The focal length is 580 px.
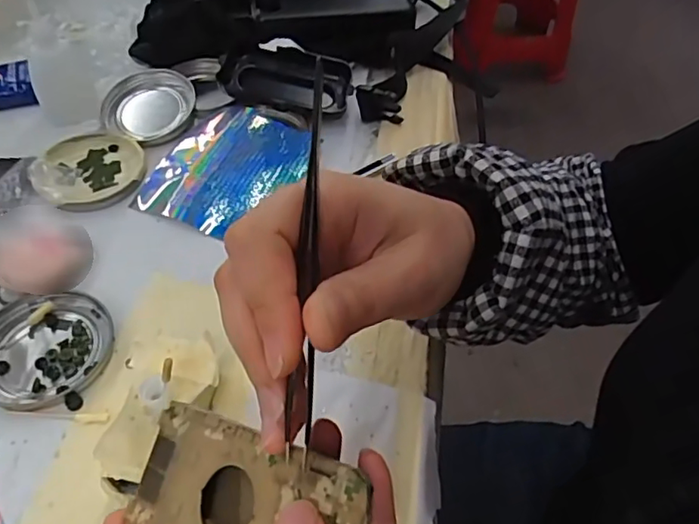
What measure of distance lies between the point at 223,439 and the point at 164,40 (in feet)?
1.428

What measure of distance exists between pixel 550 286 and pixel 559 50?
1794 millimetres

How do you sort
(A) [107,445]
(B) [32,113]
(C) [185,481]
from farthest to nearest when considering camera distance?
1. (B) [32,113]
2. (A) [107,445]
3. (C) [185,481]

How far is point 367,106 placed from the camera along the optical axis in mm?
491

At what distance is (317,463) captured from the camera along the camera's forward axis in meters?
0.185

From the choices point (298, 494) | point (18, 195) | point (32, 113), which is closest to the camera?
point (298, 494)

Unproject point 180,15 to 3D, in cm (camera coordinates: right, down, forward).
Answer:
(-15.7, -22.9, 53.8)

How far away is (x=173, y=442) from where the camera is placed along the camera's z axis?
0.220 metres

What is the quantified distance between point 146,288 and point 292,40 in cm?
28.5

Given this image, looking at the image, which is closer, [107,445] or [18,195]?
[107,445]

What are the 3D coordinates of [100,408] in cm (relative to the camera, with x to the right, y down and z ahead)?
(-14.0, 8.2, 32.5)

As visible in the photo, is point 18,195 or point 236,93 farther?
point 236,93

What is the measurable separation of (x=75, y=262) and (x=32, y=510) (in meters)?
0.159

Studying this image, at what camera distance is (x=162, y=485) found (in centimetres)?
21.5

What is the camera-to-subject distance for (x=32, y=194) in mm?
423

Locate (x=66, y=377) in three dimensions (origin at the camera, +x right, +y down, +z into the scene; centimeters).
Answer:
(-16.5, 6.8, 33.7)

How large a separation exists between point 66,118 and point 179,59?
114 millimetres

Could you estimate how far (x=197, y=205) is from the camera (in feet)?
1.411

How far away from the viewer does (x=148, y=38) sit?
536 mm

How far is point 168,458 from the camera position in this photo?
0.716 ft

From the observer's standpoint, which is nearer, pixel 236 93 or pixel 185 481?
pixel 185 481

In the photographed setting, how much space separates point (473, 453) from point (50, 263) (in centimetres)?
37.0

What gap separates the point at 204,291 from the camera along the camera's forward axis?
0.373m
